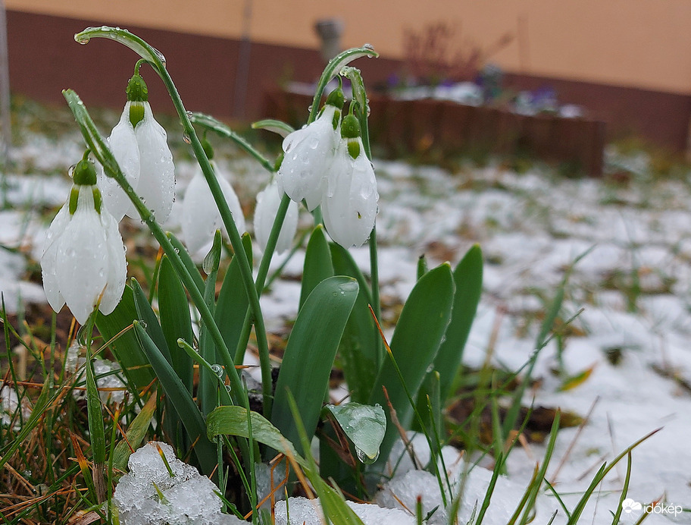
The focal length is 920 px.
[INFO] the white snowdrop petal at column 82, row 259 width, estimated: 9 millimeters
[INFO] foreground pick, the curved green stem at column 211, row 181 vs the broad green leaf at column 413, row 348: The curved green stem
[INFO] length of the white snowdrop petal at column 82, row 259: 24 millimeters
